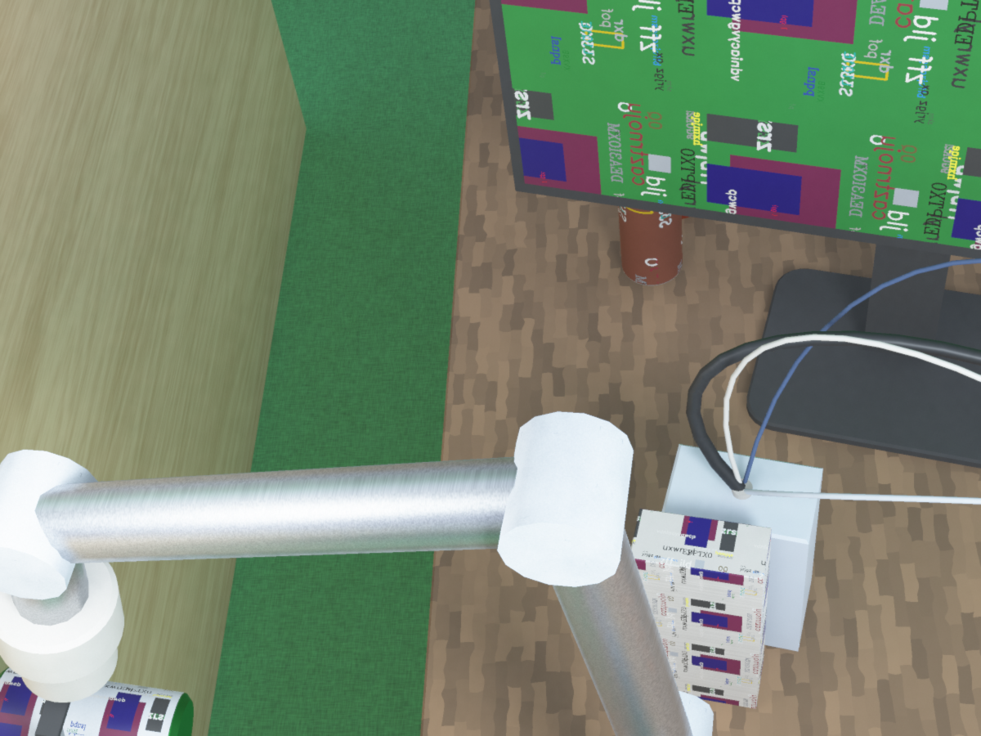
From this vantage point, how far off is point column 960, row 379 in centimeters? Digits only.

126.1

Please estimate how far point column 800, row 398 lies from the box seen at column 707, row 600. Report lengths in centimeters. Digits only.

30.5

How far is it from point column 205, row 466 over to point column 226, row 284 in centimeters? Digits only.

24.6

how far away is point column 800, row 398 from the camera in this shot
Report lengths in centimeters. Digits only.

126.6

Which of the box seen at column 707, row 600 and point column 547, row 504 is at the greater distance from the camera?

box seen at column 707, row 600

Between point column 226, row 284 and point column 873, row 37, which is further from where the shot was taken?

point column 226, row 284

